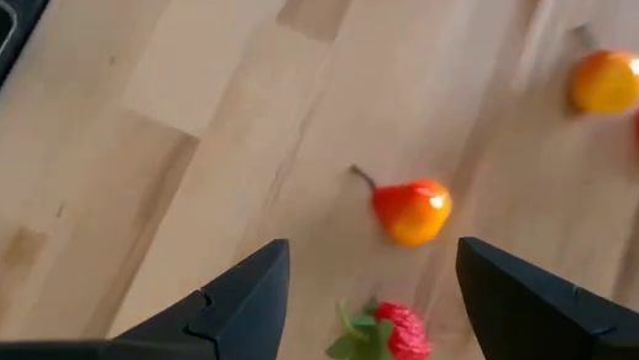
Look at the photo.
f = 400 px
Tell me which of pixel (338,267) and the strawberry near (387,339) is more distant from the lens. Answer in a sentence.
Of pixel (338,267) and the strawberry near (387,339), the one farther from the camera is pixel (338,267).
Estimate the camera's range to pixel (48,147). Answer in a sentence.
From where the picture was taken, pixel (48,147) is about 193 millimeters away.
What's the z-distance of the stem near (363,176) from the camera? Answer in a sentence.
The estimated depth of the stem near (363,176) from the camera is 197 millimeters.
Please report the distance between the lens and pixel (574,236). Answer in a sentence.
In this image, the depth of pixel (574,236) is roughly 198 millimeters.
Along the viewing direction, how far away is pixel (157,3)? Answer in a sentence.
Looking through the camera, pixel (157,3) is about 204 millimeters away.
